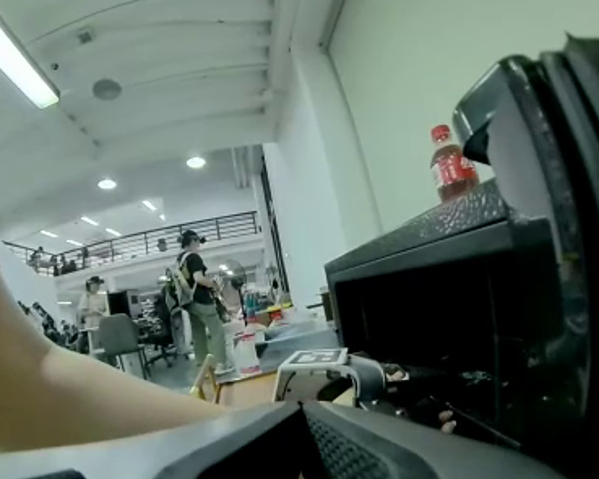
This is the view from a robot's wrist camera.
For my depth test, please say which of pixel (445,224) and pixel (138,359) is the farther object.
pixel (138,359)
How far is it from pixel (315,372) over to pixel (138,359)?
~10.3 feet
Looking at this photo, would you say pixel (414,135) is nearer to the camera than pixel (348,185)?
yes
Work out how far pixel (132,78) is from the camera's viewpoint.
~5.5 feet
For pixel (114,333) and pixel (315,372), which is farther from the camera?
pixel (114,333)
